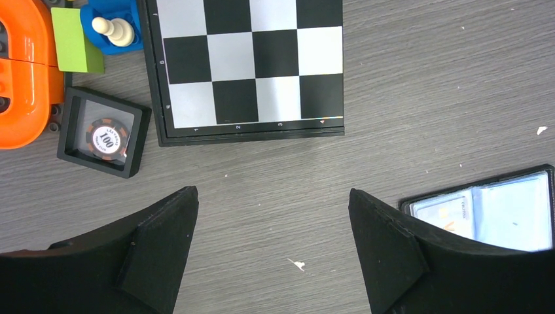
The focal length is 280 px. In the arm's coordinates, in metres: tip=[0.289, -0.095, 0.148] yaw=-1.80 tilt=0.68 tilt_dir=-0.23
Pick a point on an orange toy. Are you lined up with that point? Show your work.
Orange toy: pixel (31, 78)
Going straight down, the gripper lands at: (274, 150)
Offset right in the image ≈ -0.209 m
Offset up in the image ≈ 0.068 m
Image right, in the arm's axes = (cos(yaw), sin(yaw)) = (cos(-1.80), sin(-1.80)) = (-0.227, -0.974)
Image up, in the arm's axes = (-sin(yaw), cos(yaw)) = (0.974, -0.227)
Move = offset right · image right + offset up · image up = -0.209 · (-0.227, -0.974) + 0.068 · (0.974, -0.227) = (0.114, 0.188) m
New position = tip + move = (0.289, -0.095) + (0.114, 0.188) = (0.403, 0.093) m
Distance to move = √(0.114² + 0.188²) = 0.220 m
Lined up (within 0.02 m)? 0.220 ≥ 0.02, so no
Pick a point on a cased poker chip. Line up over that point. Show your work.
Cased poker chip: pixel (107, 135)
Going straight down, the gripper lands at: (274, 150)
Offset right in the image ≈ -0.160 m
Offset up in the image ≈ 0.016 m
Image right, in the arm's axes = (cos(yaw), sin(yaw)) = (cos(-1.80), sin(-1.80)) = (-0.227, -0.974)
Image up, in the arm's axes = (-sin(yaw), cos(yaw)) = (0.974, -0.227)
Move = offset right · image right + offset up · image up = -0.160 · (-0.227, -0.974) + 0.016 · (0.974, -0.227) = (0.052, 0.152) m
New position = tip + move = (0.289, -0.095) + (0.052, 0.152) = (0.341, 0.057) m
Distance to move = √(0.052² + 0.152²) = 0.161 m
Lined up before moving (within 0.02 m)? 0.161 ≥ 0.02, so no
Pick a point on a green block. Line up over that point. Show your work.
Green block: pixel (80, 55)
Going straight down, the gripper lands at: (274, 150)
Offset right in the image ≈ -0.165 m
Offset up in the image ≈ 0.087 m
Image right, in the arm's axes = (cos(yaw), sin(yaw)) = (cos(-1.80), sin(-1.80)) = (-0.227, -0.974)
Image up, in the arm's axes = (-sin(yaw), cos(yaw)) = (0.974, -0.227)
Move = offset right · image right + offset up · image up = -0.165 · (-0.227, -0.974) + 0.087 · (0.974, -0.227) = (0.122, 0.141) m
New position = tip + move = (0.289, -0.095) + (0.122, 0.141) = (0.411, 0.046) m
Distance to move = √(0.122² + 0.141²) = 0.186 m
Lined up before moving (within 0.02 m)? 0.186 ≥ 0.02, so no
